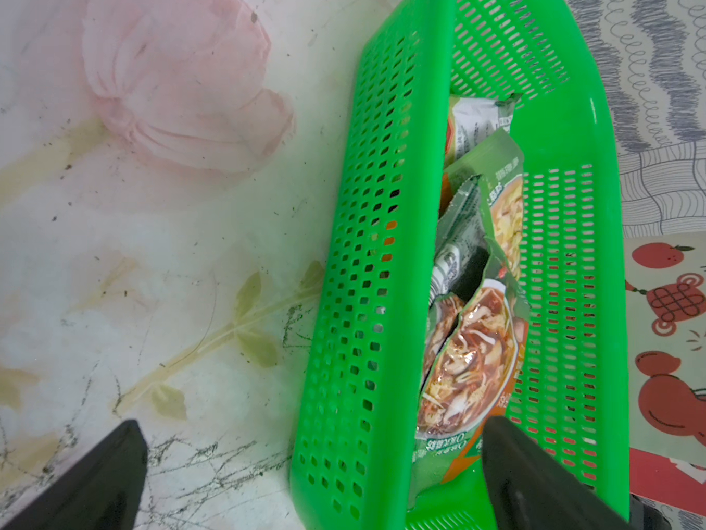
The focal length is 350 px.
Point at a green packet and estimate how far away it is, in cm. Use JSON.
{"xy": [468, 385], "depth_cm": 21.9}
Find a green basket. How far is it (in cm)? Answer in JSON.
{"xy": [482, 33], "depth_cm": 26.0}
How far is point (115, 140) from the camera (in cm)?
15.6
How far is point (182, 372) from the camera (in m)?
0.165
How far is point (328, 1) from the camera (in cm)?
24.3
